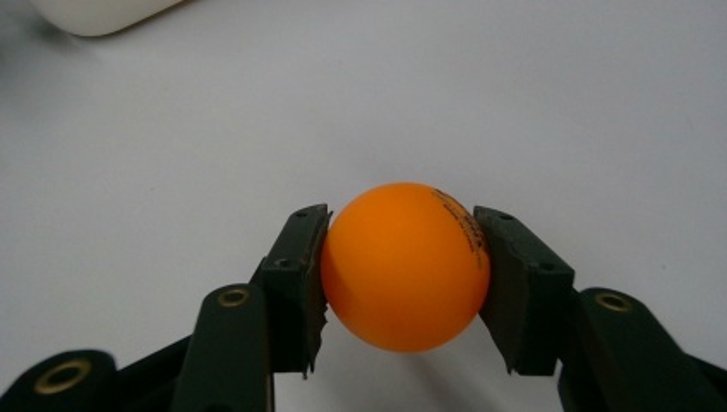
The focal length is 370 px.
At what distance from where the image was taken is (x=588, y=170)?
0.170 m

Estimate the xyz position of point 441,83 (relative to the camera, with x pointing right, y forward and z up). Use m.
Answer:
(0.044, 0.208, 0.068)

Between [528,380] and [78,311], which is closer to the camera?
[528,380]

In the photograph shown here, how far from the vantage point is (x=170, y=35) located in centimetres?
25.1

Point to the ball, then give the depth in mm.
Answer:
[403, 265], 74 mm

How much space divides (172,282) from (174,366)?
0.101 metres

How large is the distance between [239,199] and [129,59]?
14.7 centimetres

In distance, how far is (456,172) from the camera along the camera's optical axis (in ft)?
0.574

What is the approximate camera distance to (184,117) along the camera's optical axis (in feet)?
0.680

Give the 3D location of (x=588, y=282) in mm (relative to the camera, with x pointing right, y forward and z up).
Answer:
(87, 143, -30)

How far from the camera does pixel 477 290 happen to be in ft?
0.260

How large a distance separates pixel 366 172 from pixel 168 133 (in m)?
0.112

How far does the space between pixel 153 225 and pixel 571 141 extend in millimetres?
202

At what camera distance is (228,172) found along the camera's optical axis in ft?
0.604

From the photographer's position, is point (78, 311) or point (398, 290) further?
point (78, 311)

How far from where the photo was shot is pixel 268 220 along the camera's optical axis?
0.551 ft

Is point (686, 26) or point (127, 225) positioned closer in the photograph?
point (127, 225)

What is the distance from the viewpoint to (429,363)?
131mm
